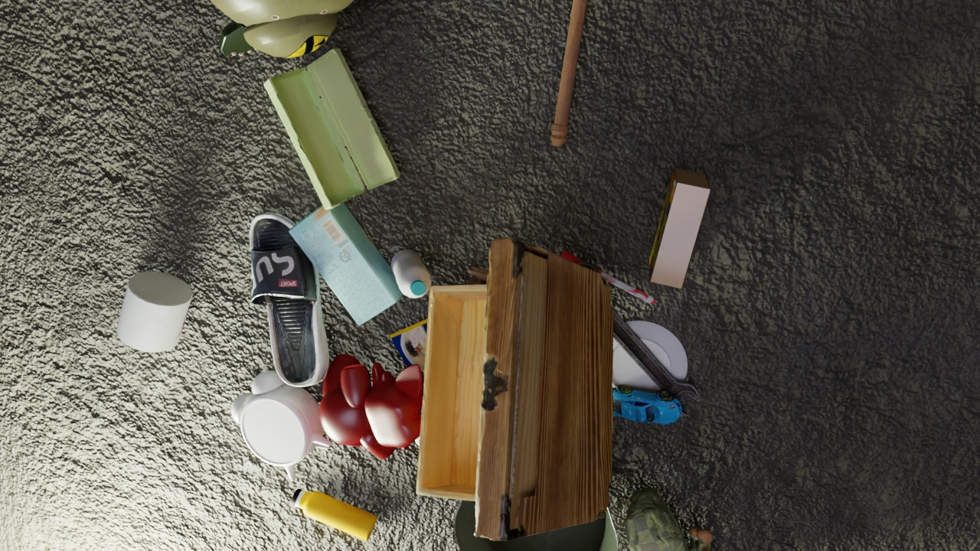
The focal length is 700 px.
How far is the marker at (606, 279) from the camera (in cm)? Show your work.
Edges: (560, 253), (655, 303)
True span across the line of sight ~ 14.6 cm
Span in pixels = sqrt((655 - 560)**2 + (303 - 253)**2) = 107 px
Depth = focal length * true span / span in pixels = 700 * 14.6 / 107 = 95.5 cm
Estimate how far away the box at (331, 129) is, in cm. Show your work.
Edges: (298, 68), (360, 194)
True span across the line of sight ~ 18.5 cm
Span in pixels = sqrt((360 - 298)**2 + (194 - 68)**2) = 140 px
Depth = focal length * true span / span in pixels = 700 * 18.5 / 140 = 92.5 cm
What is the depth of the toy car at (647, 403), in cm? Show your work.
Edges: (612, 400), (682, 412)
True span across the line of sight ~ 9.9 cm
Span in pixels = sqrt((682 - 612)**2 + (412 - 400)**2) = 71 px
Depth = focal length * true span / span in pixels = 700 * 9.9 / 71 = 97.6 cm
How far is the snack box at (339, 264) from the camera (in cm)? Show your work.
Edges: (313, 211), (385, 310)
True span across the line of sight ~ 17.6 cm
Span in pixels = sqrt((385 - 313)**2 + (310 - 211)**2) = 122 px
Depth = focal length * true span / span in pixels = 700 * 17.6 / 122 = 101.0 cm
